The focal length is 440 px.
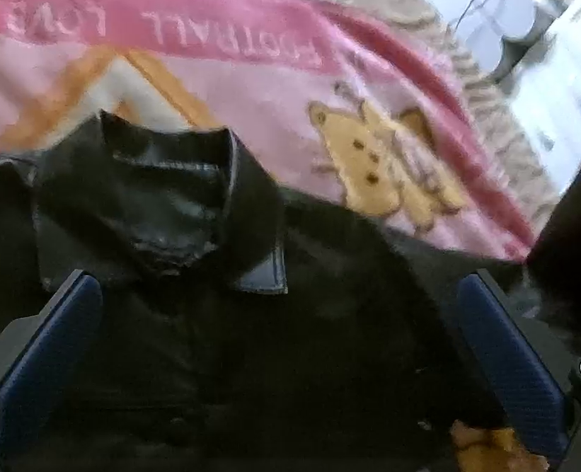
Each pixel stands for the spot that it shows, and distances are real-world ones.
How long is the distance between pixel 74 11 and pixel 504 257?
58.9cm

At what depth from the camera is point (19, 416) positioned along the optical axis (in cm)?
7.1

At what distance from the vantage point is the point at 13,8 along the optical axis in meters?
0.35

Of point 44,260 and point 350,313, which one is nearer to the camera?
point 44,260

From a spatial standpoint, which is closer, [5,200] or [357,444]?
[5,200]

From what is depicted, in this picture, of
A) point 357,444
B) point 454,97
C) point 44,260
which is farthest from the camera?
point 454,97

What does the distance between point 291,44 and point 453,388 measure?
449 millimetres

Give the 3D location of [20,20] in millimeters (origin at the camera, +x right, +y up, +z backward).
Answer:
(-288, 215, -354)

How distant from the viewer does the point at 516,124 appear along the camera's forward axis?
2.502 ft

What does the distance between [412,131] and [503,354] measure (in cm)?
49.7

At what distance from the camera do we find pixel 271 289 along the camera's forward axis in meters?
0.33

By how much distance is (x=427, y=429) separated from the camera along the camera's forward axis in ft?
1.09

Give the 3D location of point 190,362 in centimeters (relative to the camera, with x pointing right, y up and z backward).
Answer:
(-6.5, -8.6, -27.6)

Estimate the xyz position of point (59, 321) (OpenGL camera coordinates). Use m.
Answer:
(-0.054, -0.022, -0.092)

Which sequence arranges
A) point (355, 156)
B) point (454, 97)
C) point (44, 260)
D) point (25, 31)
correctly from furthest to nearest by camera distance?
point (454, 97) > point (355, 156) > point (25, 31) > point (44, 260)

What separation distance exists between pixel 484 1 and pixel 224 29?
4.395 feet

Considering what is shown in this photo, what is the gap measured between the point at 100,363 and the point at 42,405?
178 millimetres

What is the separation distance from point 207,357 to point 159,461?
0.264 feet

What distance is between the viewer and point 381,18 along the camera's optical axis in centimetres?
71.6

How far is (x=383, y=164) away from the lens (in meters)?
0.49

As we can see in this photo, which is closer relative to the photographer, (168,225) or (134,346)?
(134,346)

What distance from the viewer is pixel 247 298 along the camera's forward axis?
1.066 ft

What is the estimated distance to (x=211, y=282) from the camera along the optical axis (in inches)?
12.39
